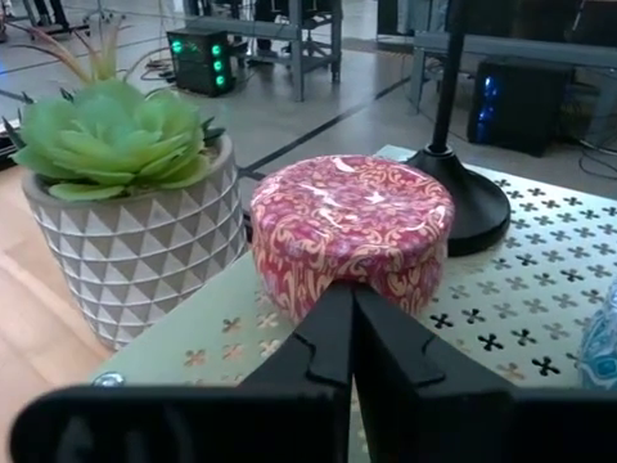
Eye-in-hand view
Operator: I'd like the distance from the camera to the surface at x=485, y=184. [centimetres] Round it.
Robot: It's roughly 19 centimetres from the lens.
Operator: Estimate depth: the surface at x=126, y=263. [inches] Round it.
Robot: It's 10 inches away.
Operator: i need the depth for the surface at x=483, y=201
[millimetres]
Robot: The depth is 176 millimetres.
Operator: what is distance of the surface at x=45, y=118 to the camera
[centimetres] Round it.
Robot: Roughly 22 centimetres.
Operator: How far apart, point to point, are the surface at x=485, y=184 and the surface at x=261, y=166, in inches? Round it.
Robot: Around 89 inches.
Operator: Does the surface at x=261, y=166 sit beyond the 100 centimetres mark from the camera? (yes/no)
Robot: yes
